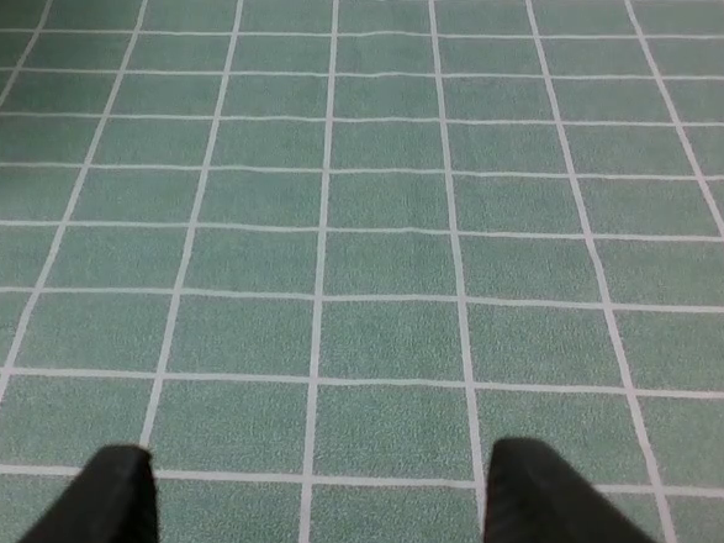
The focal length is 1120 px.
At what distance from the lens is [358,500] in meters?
0.312

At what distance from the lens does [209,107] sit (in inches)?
18.92

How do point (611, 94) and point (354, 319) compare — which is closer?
point (354, 319)

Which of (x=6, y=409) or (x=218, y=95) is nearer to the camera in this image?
(x=6, y=409)

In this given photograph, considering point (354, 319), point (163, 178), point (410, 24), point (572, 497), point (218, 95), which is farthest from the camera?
point (410, 24)

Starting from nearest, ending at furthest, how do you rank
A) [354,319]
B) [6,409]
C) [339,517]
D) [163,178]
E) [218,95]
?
[339,517], [6,409], [354,319], [163,178], [218,95]

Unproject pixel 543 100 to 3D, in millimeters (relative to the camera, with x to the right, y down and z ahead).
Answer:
(78, -74, 489)

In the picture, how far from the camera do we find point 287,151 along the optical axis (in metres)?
0.455

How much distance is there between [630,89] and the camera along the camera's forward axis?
19.54 inches

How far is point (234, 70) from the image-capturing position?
50.8 centimetres

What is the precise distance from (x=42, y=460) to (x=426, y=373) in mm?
119

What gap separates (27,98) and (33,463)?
0.221 m

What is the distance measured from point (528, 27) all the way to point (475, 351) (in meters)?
0.237

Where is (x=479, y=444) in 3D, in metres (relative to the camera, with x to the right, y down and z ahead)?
(0.034, 0.050, 0.329)

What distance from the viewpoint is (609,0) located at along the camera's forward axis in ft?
1.854

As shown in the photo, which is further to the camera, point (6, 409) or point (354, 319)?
point (354, 319)

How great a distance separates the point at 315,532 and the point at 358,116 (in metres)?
0.220

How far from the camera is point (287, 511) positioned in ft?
1.010

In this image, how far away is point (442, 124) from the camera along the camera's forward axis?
473mm

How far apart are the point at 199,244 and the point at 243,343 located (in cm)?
5.7

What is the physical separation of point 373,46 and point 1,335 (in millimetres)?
244

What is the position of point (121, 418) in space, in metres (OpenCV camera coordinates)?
(-0.072, 0.044, 0.333)

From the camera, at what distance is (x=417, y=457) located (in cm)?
32.5
